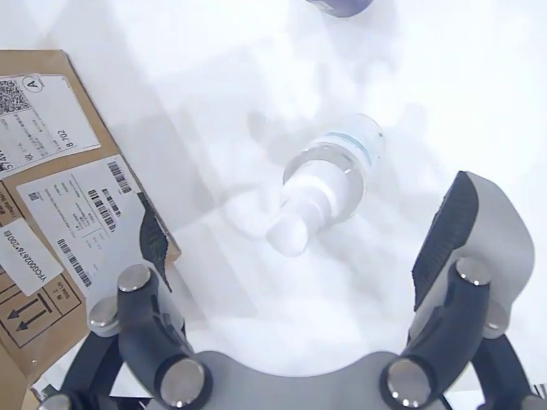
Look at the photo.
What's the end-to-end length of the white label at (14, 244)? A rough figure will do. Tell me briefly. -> Somewhere around 5 cm.
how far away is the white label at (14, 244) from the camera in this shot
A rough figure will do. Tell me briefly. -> It's 18 cm away.
